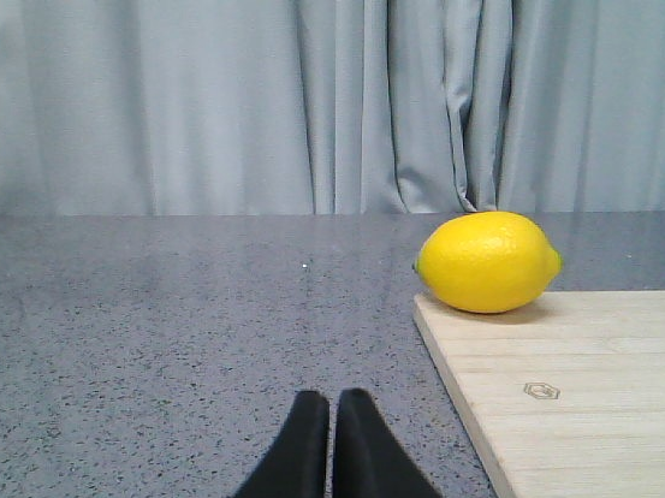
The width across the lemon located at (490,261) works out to 7.4 centimetres.
